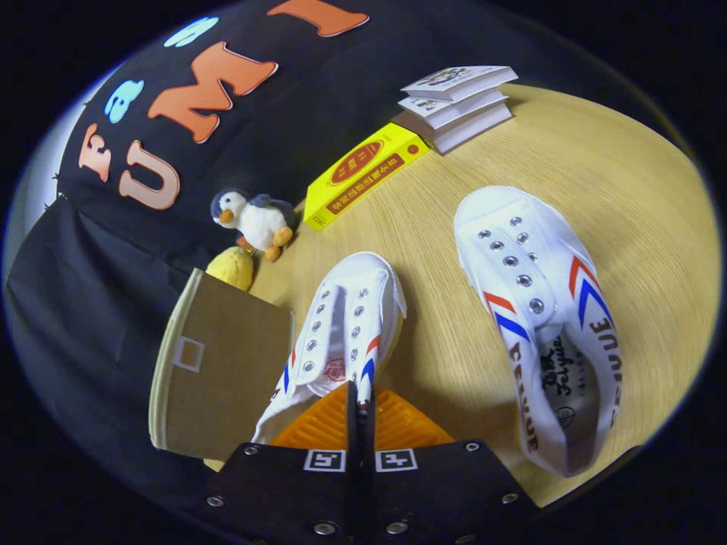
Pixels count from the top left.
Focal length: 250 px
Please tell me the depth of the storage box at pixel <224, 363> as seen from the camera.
That's 23.0 cm.
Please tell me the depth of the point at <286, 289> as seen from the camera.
That's 45.4 cm.
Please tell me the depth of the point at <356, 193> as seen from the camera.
That's 43.5 cm.
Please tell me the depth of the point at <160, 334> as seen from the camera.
That's 80.9 cm.
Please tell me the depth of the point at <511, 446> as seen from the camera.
That's 9.8 cm.
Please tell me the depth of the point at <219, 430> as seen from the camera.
That's 16.8 cm.
